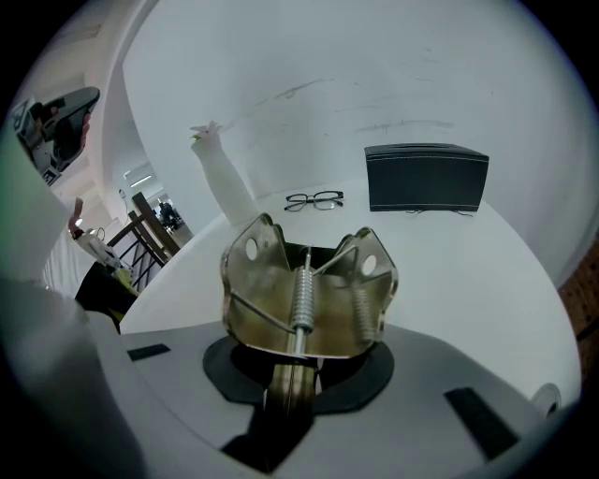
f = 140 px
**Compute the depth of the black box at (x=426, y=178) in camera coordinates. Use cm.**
15.8

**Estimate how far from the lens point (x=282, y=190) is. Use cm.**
46.2

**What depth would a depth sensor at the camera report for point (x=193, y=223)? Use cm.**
82.9

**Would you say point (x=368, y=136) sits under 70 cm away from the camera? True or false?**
true

